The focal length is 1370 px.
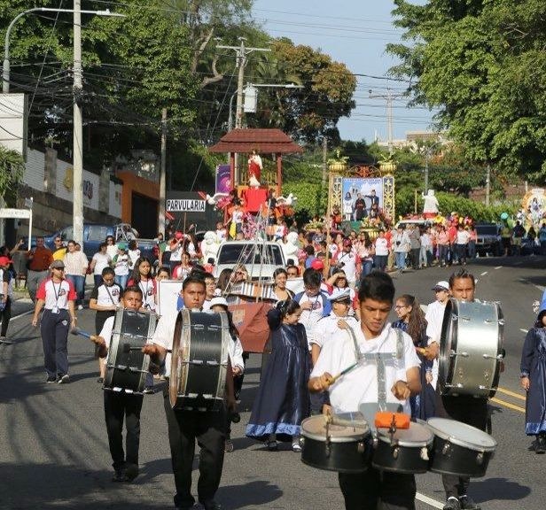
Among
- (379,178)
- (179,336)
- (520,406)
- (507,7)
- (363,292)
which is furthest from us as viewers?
(379,178)

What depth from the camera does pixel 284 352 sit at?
1338cm

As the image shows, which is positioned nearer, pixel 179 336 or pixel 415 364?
pixel 415 364

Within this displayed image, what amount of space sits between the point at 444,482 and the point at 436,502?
0.68 metres

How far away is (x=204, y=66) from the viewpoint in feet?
243

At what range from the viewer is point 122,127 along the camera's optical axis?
200 ft

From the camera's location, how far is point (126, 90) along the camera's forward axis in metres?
60.5

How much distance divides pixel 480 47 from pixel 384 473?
39377mm

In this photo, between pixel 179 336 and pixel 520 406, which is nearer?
pixel 179 336

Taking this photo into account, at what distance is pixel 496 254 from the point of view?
64875 mm

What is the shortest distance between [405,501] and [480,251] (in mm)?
57731

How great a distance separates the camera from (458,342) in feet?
30.6

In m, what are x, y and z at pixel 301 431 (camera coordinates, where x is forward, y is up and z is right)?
(6.93, -0.89, 0.15)

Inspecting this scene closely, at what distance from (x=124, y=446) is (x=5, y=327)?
1195 centimetres

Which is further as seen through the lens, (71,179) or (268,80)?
(268,80)

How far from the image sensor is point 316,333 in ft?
42.9

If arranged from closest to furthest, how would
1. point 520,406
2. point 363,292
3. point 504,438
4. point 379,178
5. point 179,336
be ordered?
1. point 363,292
2. point 179,336
3. point 504,438
4. point 520,406
5. point 379,178

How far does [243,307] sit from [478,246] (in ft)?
160

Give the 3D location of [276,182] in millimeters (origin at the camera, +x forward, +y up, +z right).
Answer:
(41938, 2209, 122)

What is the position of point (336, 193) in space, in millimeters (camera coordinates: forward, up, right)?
(54688, 2456, 2527)

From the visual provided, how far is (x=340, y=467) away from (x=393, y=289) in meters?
0.99

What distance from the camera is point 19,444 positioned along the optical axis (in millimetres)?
13164

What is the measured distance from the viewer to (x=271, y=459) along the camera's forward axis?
12.7 m
